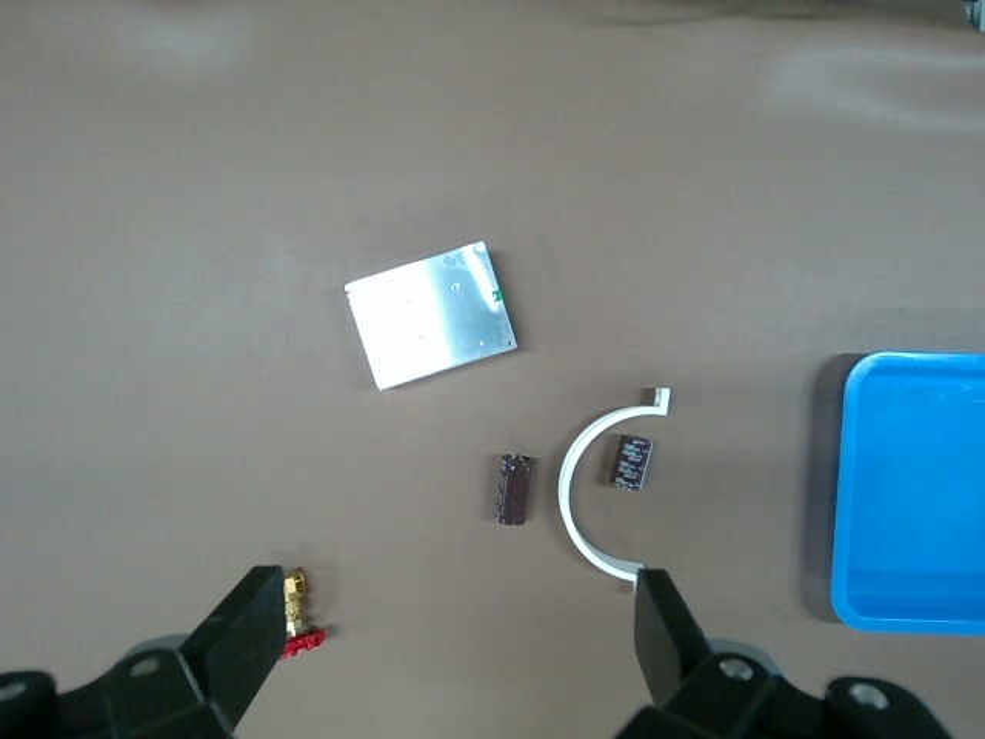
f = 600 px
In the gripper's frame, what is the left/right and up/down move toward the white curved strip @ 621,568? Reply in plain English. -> You'd move 0.126 m to the right and 0.153 m down.
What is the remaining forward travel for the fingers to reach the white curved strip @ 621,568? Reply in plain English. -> 0.384 m ahead.
